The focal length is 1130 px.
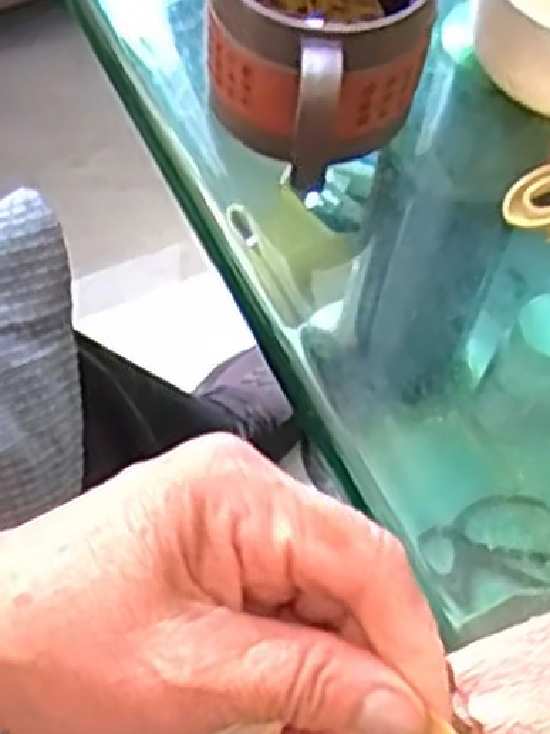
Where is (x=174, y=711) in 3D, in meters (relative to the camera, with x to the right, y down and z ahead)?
(-0.021, 0.072, 0.232)

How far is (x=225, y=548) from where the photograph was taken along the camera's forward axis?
0.794 ft

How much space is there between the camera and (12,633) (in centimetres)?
23.3

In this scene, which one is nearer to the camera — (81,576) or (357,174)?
(81,576)

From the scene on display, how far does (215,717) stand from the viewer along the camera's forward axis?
0.235m

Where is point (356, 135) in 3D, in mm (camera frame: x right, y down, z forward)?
(35, -99, 496)

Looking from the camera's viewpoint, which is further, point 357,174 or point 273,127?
point 357,174

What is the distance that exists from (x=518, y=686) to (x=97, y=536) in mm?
204

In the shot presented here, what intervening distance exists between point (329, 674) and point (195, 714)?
0.031 metres

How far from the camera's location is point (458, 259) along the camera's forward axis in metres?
0.760

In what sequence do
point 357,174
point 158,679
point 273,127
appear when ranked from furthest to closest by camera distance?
point 357,174 > point 273,127 > point 158,679

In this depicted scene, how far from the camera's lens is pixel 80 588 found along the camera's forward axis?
235mm

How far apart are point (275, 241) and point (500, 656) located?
61.2 centimetres

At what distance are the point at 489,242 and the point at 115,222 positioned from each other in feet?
1.448

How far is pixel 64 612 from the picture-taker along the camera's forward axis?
0.764 ft

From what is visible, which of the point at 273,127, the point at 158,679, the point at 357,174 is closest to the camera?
the point at 158,679

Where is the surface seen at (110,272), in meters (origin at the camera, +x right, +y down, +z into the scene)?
(-0.155, -0.088, 1.066)

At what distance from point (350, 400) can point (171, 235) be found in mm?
324

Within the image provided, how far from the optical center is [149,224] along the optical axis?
106.9 centimetres

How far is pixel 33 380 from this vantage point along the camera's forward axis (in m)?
0.481

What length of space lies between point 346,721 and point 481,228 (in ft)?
1.760

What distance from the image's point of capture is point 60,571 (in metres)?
0.237

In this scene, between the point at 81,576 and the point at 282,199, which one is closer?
the point at 81,576
